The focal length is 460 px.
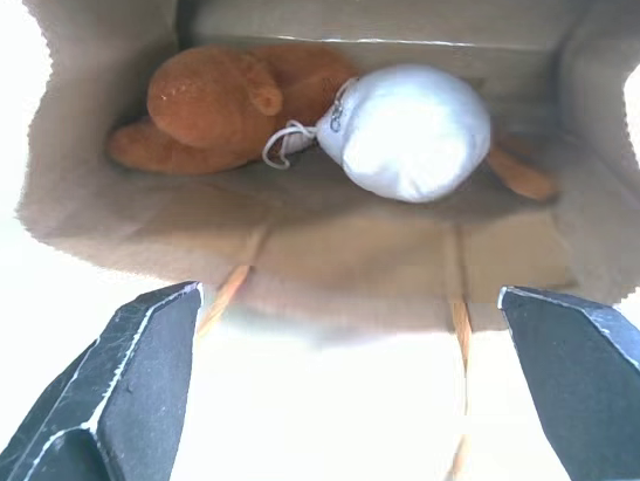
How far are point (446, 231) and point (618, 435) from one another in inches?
4.84

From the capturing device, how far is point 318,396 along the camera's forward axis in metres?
0.155

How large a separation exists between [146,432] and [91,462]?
0.011 metres

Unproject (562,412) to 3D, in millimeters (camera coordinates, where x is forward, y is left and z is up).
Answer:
(81, -43, -30)

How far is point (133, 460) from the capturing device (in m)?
0.064

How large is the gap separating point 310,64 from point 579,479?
0.187 metres

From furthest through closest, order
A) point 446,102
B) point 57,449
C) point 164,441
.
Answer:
point 446,102 > point 164,441 > point 57,449

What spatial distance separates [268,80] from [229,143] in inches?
1.29

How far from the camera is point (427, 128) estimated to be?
175 millimetres

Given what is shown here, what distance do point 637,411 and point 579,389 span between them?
12 millimetres

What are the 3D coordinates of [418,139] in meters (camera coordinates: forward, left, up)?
(0.175, -0.037, 0.038)

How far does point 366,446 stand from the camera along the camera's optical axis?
0.481 feet

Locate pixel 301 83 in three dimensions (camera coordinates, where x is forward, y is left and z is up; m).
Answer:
(0.207, 0.008, 0.070)

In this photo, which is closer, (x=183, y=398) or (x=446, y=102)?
(x=183, y=398)

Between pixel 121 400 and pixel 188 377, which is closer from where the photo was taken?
pixel 121 400

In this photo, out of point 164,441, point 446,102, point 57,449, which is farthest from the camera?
point 446,102

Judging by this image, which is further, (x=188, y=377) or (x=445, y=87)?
(x=445, y=87)

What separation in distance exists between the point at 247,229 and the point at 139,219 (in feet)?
0.143

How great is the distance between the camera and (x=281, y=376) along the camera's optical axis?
15.8 centimetres

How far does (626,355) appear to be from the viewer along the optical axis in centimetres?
6.6

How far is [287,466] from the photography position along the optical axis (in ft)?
0.469

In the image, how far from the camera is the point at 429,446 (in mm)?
144

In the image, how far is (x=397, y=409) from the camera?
152mm
